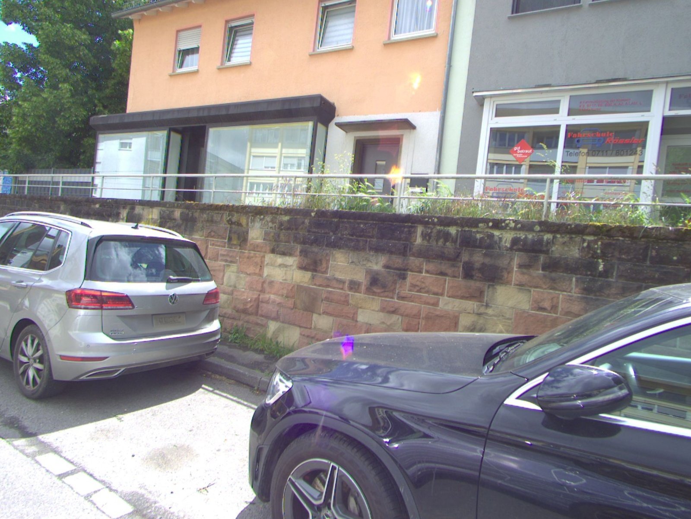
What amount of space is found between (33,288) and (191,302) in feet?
4.22

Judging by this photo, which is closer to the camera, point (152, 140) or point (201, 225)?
point (201, 225)

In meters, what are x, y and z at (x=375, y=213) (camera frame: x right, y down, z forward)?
(0.34, -0.50, 4.88)

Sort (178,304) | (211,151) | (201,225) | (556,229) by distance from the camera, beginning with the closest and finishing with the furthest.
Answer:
1. (556,229)
2. (178,304)
3. (201,225)
4. (211,151)

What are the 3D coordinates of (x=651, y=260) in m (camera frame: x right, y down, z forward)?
(2.54, 0.01, 3.49)

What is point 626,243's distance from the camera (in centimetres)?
357

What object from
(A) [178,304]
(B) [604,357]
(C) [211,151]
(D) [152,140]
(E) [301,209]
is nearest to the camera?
(B) [604,357]

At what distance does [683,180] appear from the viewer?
3.54 metres

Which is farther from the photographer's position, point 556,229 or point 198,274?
point 198,274

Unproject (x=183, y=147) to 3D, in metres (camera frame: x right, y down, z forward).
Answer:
(-4.68, -3.11, 12.53)

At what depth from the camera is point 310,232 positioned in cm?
535

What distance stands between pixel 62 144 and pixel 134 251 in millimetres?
13730

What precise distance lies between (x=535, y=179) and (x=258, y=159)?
7731 mm

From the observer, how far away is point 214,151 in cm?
1131

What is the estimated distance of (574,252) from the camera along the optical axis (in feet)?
12.5

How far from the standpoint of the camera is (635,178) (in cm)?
369

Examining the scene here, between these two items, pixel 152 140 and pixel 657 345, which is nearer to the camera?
pixel 657 345

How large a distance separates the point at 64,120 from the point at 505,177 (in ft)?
50.0

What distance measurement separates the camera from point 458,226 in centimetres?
435

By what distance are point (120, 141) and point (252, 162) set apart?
5.29 m

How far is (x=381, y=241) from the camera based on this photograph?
15.8 feet

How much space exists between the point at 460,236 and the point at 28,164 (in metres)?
17.4

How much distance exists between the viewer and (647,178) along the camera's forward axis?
3642 mm
